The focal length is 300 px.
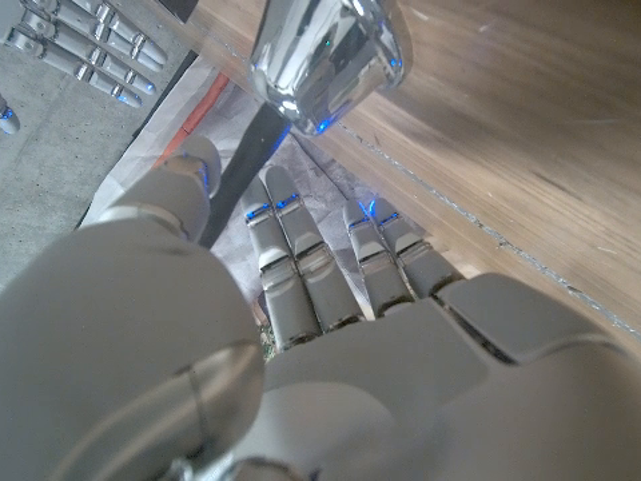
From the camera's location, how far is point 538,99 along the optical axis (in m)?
0.094

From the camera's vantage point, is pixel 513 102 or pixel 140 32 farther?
pixel 140 32

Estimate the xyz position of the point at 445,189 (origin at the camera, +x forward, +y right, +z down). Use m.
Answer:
(0.241, 0.104, -0.039)

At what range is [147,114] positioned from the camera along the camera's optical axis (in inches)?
34.50

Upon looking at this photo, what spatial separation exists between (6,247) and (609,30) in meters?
1.171

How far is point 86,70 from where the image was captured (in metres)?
0.336

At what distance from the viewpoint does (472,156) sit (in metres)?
0.161

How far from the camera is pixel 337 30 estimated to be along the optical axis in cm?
10.4

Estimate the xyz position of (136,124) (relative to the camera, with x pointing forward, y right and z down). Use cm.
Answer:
(87.2, -50.2, -29.2)

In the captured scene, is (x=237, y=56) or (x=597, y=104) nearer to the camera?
(x=597, y=104)

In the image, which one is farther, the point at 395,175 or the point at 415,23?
the point at 395,175

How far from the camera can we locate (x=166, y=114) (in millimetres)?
839

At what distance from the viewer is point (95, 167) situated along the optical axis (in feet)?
2.847

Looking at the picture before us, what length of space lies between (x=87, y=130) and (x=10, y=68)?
164 mm

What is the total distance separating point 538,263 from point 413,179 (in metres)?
0.128

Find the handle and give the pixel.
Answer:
(245, 159)

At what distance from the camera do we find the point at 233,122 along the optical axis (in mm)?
750

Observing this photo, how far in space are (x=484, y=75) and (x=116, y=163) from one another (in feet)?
3.228
